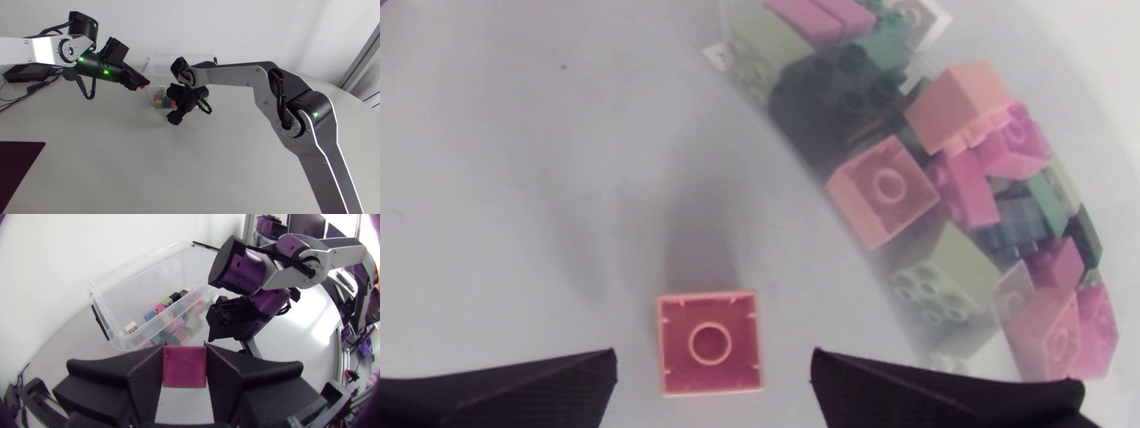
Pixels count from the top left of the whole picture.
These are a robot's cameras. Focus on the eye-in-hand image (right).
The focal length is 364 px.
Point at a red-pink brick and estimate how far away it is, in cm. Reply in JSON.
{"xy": [709, 342], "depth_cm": 11.1}
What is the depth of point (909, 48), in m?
0.16
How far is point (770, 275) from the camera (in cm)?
13.6
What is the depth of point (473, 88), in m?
0.15
